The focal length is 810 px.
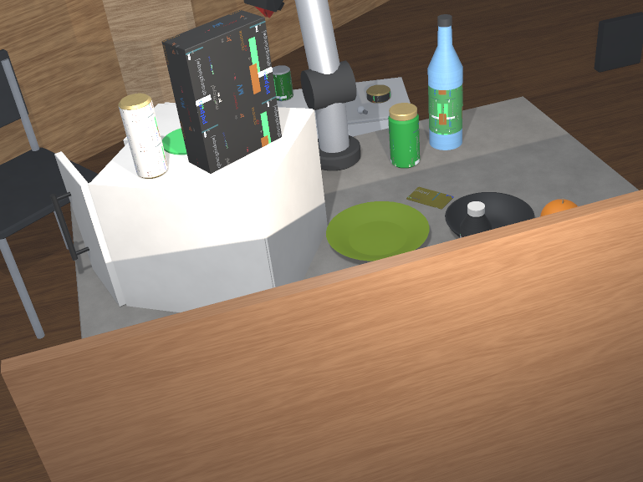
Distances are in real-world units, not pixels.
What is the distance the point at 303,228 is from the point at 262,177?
0.205 meters

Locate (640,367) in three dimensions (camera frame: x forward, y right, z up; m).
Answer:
(1.165, 0.462, -0.183)

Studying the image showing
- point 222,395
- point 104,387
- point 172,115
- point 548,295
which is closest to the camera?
point 104,387

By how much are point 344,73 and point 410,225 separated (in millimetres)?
373

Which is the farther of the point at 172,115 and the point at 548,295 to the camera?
the point at 172,115

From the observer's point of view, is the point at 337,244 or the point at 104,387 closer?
the point at 104,387

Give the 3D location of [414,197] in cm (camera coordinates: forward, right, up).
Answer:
(169.9, 19.6, 9.2)

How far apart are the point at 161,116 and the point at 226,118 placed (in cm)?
26.5

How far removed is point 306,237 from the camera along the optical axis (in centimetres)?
150.8

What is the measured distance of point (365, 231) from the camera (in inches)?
63.38

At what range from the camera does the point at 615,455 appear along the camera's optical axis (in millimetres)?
1273

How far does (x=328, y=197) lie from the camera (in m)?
1.733

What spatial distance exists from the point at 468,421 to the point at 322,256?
537 millimetres

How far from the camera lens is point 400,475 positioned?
44.86 inches

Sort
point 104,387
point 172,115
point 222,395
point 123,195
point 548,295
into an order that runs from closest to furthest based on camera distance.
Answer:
1. point 104,387
2. point 222,395
3. point 548,295
4. point 123,195
5. point 172,115

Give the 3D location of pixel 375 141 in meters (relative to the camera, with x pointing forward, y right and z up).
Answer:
(1.912, 0.129, 0.236)

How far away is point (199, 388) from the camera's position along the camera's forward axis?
0.938 m

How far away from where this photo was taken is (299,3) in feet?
5.519

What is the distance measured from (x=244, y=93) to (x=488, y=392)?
61.0 cm

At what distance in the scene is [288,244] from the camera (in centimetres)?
141.4

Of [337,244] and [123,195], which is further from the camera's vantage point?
[337,244]

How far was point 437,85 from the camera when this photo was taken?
1759 mm

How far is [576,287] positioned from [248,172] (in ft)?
1.837
